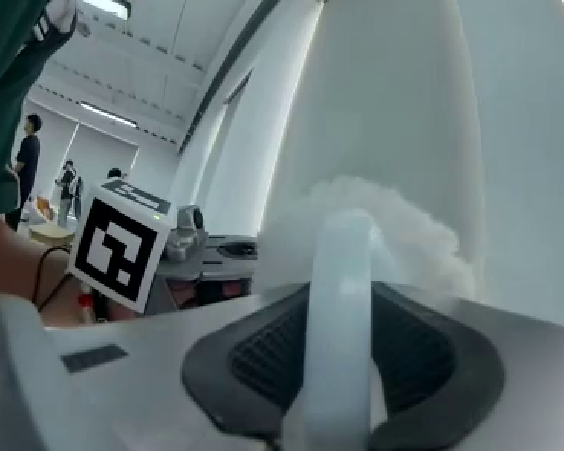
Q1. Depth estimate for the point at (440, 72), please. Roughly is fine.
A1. Its depth is about 0.30 m.

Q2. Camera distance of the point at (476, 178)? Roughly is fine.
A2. Estimated at 0.24 m.

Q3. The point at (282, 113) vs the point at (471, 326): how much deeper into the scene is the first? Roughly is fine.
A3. The gap is 0.83 m.

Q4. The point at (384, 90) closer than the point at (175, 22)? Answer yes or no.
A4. yes

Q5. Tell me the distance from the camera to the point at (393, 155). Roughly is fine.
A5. 0.39 m, roughly.

